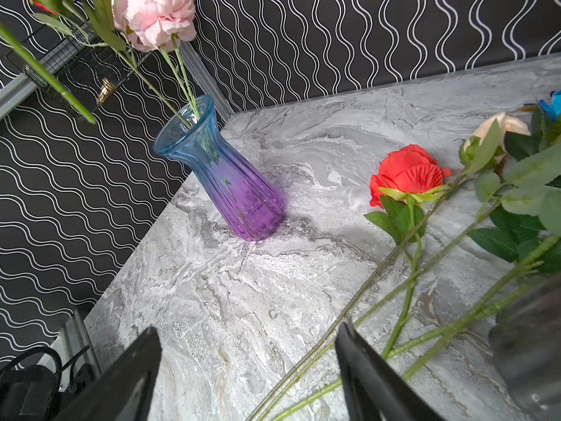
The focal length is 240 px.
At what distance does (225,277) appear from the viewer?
0.407 meters

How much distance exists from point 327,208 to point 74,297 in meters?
0.670

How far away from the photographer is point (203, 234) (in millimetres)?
499

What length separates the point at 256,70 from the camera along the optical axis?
656mm

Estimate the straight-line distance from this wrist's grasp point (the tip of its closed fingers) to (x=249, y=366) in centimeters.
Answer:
25.8

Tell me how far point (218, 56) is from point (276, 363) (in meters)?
0.736

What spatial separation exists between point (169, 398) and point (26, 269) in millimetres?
465

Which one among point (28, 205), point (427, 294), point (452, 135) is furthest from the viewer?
point (28, 205)

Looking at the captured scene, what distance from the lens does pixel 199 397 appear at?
0.312 m

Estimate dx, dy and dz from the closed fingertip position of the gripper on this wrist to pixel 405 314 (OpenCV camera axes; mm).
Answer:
(144, 54, 178)

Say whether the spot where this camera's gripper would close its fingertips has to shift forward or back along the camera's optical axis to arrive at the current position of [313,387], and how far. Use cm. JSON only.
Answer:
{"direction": "forward", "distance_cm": 17.6}

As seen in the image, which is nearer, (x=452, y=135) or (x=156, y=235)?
(x=452, y=135)

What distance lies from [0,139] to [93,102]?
198 millimetres

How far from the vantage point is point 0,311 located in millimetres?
442

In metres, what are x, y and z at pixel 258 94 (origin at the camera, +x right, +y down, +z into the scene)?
(-0.071, -0.338, 0.717)

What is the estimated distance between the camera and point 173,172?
718 millimetres

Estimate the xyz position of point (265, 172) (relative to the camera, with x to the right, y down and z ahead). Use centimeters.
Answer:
(-3.6, -8.0, 52.1)

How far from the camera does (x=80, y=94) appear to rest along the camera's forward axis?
0.498 m

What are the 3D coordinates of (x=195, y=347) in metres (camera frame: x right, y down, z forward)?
(-0.135, 0.200, 0.357)

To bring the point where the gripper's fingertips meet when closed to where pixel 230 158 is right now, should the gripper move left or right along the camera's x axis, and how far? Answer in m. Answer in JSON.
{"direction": "left", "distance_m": 0.058}

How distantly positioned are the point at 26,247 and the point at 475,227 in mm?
814

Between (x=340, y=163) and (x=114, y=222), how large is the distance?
605 mm

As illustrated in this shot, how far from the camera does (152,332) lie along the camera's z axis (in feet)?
0.275

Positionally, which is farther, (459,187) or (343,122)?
(343,122)

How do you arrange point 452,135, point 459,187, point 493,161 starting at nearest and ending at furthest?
point 493,161 → point 459,187 → point 452,135

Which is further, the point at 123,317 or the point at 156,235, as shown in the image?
the point at 156,235

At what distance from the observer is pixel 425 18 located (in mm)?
426
